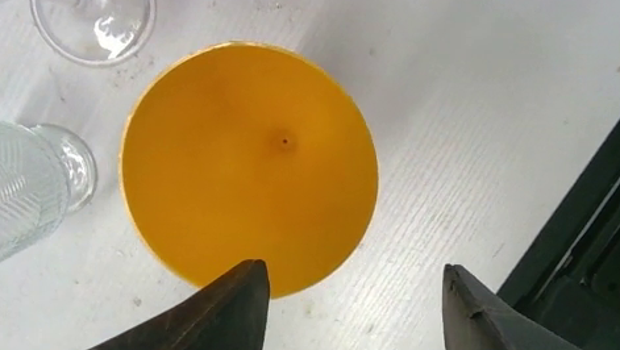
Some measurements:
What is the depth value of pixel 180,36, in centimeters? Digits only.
34.5
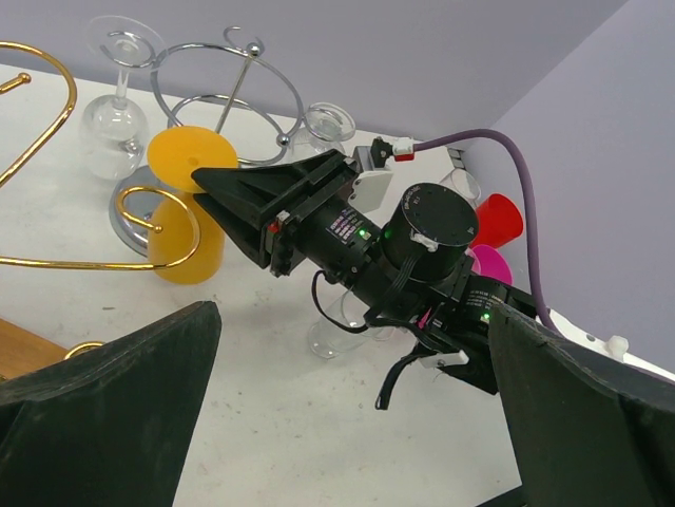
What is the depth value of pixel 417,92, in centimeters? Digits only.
88.7
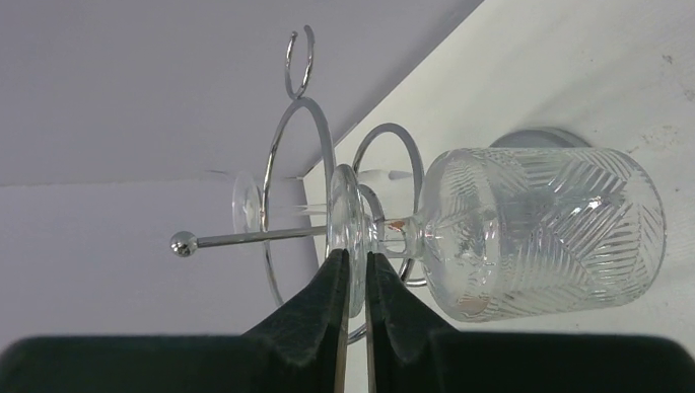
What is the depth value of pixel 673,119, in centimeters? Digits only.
29.6
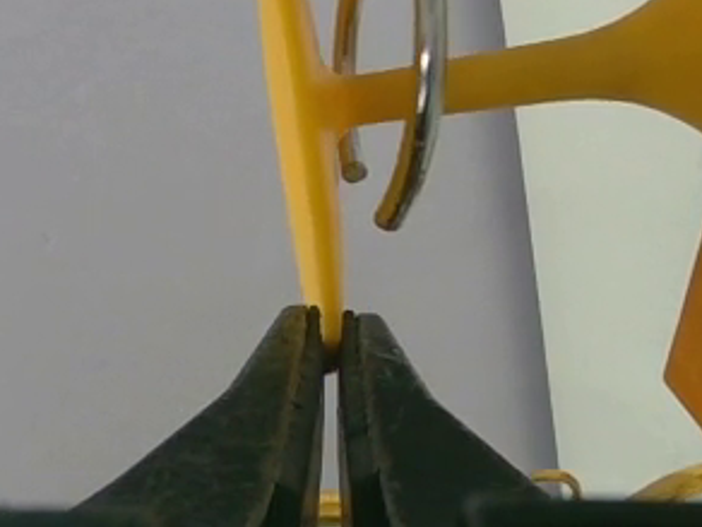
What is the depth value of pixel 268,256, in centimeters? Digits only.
62.4
